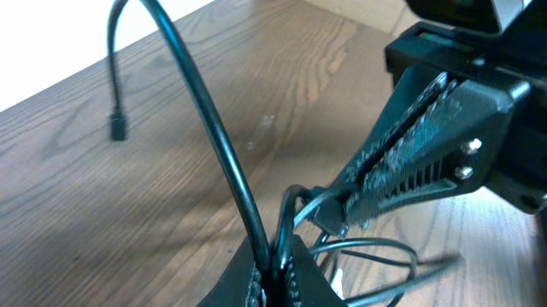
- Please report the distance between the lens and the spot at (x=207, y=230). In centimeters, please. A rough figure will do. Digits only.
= 32
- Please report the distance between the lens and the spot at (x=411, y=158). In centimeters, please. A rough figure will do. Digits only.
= 12
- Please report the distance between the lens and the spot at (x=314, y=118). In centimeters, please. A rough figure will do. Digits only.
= 47
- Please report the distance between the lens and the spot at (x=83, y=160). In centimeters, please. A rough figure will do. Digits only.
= 35
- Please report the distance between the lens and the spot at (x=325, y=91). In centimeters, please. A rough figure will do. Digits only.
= 52
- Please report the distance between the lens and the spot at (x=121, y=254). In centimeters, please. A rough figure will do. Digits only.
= 29
